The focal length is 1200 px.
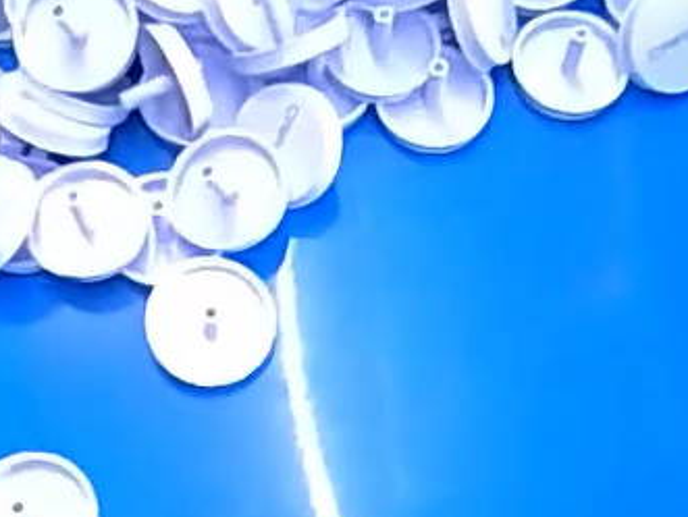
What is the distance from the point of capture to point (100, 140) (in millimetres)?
312

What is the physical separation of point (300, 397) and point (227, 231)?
60 millimetres

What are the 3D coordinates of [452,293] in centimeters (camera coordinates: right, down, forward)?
(3.0, 1.0, 33.8)

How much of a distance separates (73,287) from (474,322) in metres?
0.111

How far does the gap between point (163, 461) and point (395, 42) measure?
12.7cm

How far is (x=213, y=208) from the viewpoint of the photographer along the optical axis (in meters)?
0.313

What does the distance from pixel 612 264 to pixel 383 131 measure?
0.074 meters

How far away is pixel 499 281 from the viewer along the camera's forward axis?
337mm

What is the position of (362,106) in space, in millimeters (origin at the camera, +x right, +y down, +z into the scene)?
(5, -40, 325)

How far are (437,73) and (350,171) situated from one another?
34mm

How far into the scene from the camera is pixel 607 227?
1.101 ft

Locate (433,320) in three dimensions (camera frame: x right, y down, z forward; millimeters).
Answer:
(25, 18, 340)

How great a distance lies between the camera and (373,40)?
1.068ft

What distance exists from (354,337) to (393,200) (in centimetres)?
4.1

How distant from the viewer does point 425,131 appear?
33.2 centimetres

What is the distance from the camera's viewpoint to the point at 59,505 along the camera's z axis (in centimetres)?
28.3

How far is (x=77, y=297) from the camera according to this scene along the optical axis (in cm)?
30.9

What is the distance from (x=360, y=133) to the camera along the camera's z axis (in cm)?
32.7
